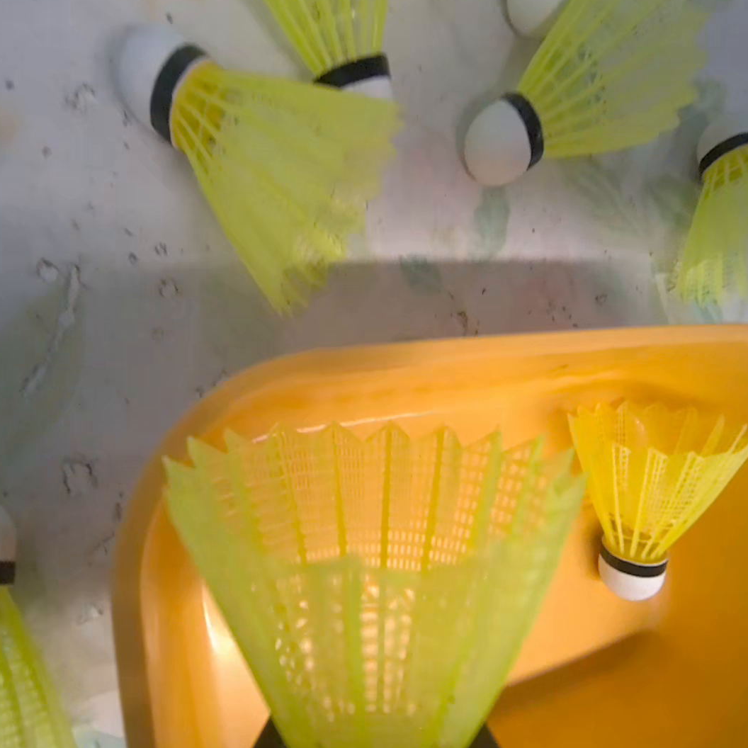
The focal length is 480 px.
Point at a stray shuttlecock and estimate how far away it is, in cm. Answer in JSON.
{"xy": [607, 83], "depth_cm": 17.5}
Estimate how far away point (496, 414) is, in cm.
20.0
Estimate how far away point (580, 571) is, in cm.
22.3
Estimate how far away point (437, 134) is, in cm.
19.0
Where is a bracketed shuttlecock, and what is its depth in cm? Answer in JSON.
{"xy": [659, 458], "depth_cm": 16.9}
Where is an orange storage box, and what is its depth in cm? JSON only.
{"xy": [654, 709], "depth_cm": 21.3}
